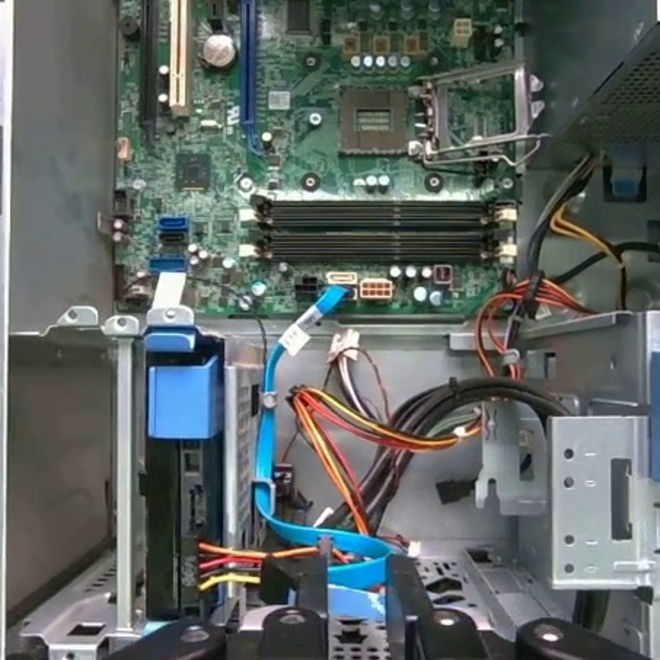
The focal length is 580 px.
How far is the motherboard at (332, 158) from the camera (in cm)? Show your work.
Real size: about 24.0 cm
Endpoints: (117, 158), (519, 158)
Apparent size = 519 - 117 = 402 px
Distance = focal length * real size / apparent size = 580 * 24.0 / 402 = 34.6 cm
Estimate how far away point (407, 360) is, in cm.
35.8
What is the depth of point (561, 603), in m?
0.279
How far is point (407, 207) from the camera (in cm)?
34.3
